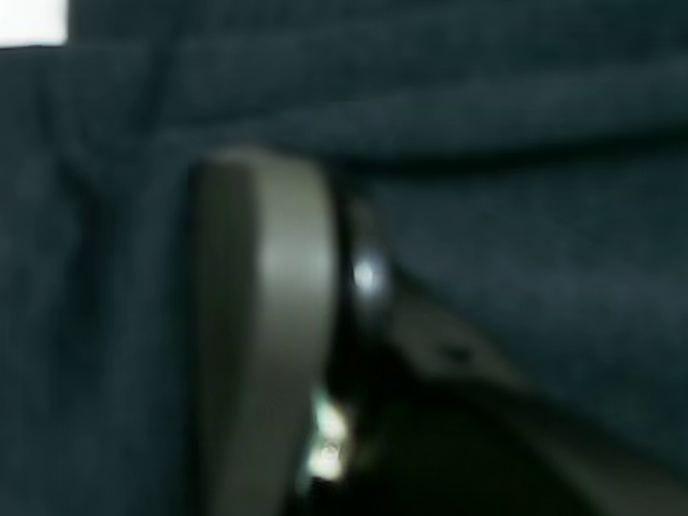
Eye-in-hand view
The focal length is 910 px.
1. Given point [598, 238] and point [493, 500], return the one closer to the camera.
Point [493, 500].
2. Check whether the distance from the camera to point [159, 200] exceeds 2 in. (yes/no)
Yes.
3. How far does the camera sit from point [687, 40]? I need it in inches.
Around 5.4 in.
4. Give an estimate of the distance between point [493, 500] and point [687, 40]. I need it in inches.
Around 3.2 in.
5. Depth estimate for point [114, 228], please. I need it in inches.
Around 4.8 in.
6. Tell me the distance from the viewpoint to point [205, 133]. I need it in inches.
Around 4.8 in.
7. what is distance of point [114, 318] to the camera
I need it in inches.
Around 4.9 in.
